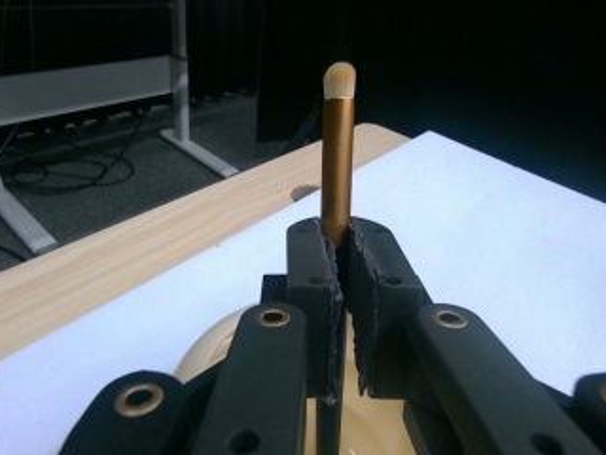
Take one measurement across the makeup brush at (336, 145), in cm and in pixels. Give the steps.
True size ~ 4.0 cm
Endpoints: (333, 243), (340, 63)
Apparent size = sqrt((340 - 333)**2 + (243 - 63)**2) = 180 px
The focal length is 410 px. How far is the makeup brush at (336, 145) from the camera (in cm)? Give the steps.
Distance from the camera = focal length * true size / apparent size = 410 * 4.0 / 180 = 9.1 cm
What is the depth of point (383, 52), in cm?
128.4
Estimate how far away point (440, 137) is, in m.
0.589
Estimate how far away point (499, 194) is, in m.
0.481
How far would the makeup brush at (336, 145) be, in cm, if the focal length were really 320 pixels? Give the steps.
Distance from the camera = focal length * true size / apparent size = 320 * 4.0 / 180 = 7.1 cm
